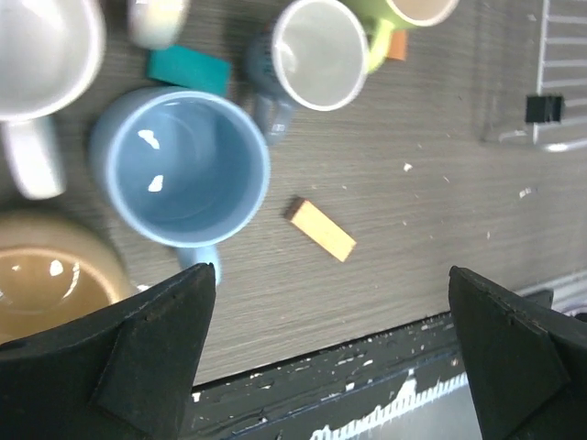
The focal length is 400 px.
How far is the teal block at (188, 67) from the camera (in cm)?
25.4
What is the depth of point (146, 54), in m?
0.274
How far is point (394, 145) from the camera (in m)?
0.412
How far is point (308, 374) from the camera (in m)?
0.421
